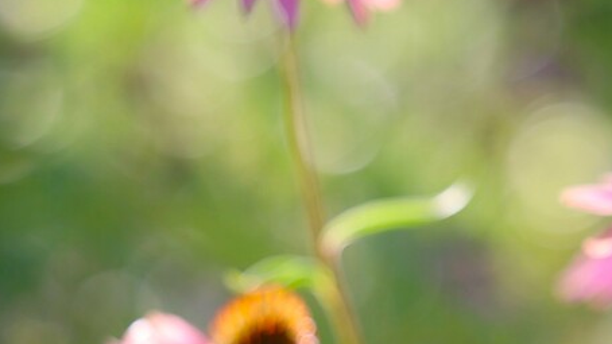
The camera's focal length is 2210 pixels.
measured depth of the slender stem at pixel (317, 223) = 0.630 m
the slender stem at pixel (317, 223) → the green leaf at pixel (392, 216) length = 0.028 m
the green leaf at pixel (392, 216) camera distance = 0.614 m
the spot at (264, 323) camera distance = 0.603 m
